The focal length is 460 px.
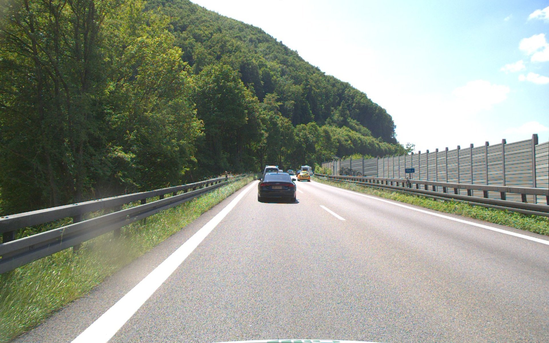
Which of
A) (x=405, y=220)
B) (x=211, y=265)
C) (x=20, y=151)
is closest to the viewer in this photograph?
(x=211, y=265)

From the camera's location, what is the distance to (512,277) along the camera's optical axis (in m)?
6.91

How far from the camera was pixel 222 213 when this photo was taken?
16407mm

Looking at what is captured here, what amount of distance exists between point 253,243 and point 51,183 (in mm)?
11475

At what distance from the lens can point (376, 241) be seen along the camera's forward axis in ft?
33.8

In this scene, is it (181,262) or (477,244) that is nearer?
(181,262)

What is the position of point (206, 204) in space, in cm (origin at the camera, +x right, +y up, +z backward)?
(-264, -126, -1684)

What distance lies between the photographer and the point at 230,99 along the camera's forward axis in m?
68.5

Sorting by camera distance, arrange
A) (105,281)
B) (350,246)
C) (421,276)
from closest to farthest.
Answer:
(105,281)
(421,276)
(350,246)

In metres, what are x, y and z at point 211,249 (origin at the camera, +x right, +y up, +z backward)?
(-1.33, -1.50, -9.07)

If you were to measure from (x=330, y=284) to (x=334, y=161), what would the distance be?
219 feet

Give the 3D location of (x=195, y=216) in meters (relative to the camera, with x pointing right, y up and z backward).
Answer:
(-2.60, -1.42, -14.42)

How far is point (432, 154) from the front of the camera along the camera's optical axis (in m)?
35.9

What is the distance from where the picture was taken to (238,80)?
7291 centimetres

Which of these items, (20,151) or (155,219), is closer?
(155,219)

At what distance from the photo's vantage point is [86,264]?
630 centimetres

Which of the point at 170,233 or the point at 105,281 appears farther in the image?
the point at 170,233

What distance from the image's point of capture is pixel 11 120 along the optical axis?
18453 millimetres

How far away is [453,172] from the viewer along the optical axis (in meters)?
31.8

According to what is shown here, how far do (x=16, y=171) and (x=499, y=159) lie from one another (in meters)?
24.0

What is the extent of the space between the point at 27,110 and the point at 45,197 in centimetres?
459

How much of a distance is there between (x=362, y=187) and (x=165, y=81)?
56.2 feet

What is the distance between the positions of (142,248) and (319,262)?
10.4ft
